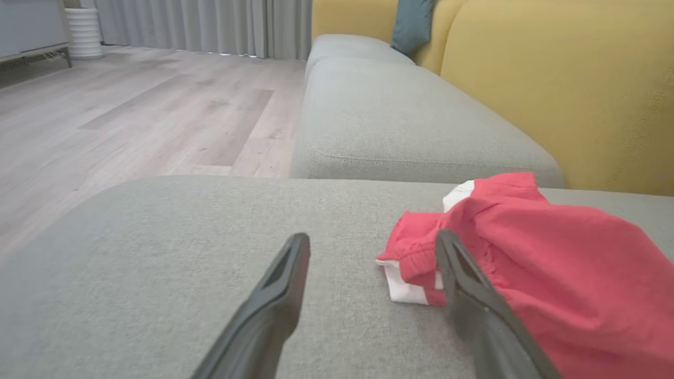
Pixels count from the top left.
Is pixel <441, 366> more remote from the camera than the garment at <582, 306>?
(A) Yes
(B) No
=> A
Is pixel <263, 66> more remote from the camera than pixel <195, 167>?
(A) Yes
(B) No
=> A
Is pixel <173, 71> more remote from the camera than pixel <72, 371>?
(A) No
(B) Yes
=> B
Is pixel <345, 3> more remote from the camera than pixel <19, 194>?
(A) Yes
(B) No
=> A
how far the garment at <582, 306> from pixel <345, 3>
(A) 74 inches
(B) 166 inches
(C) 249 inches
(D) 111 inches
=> D
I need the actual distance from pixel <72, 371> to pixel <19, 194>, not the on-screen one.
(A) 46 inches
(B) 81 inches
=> A
